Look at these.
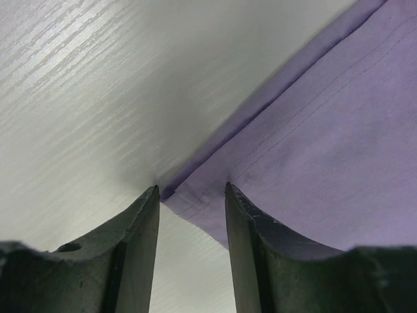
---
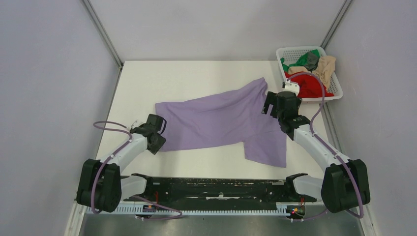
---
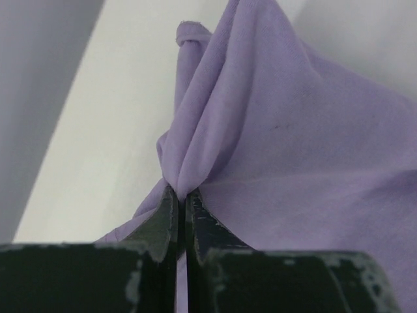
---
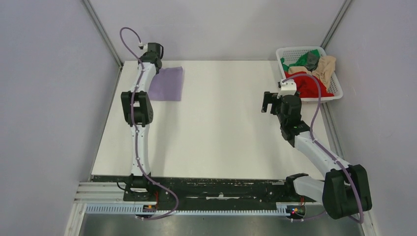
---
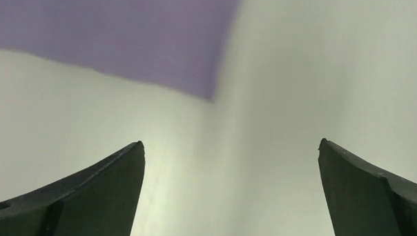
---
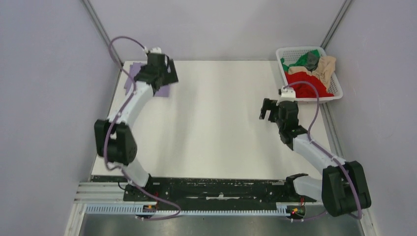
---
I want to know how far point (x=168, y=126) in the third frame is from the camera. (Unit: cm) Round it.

22 cm

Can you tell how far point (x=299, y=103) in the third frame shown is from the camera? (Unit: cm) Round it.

16 cm

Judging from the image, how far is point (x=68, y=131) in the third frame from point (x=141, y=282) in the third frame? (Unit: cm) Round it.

26 cm

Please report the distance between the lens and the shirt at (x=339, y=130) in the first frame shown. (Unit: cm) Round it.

15 cm

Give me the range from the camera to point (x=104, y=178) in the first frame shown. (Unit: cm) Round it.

14 cm

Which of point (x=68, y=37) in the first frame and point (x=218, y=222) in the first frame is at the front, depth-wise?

point (x=68, y=37) in the first frame

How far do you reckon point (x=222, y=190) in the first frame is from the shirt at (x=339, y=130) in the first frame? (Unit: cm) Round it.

7 cm

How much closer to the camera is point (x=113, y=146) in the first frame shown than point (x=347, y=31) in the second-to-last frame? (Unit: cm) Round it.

18 cm

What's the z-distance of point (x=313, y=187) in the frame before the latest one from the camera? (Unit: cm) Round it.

32 cm

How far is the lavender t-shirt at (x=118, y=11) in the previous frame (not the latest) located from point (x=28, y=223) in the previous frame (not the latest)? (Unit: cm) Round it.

30 cm

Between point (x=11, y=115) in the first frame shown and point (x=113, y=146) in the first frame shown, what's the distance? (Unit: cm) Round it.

5 cm

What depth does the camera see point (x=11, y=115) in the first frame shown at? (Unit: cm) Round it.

12 cm

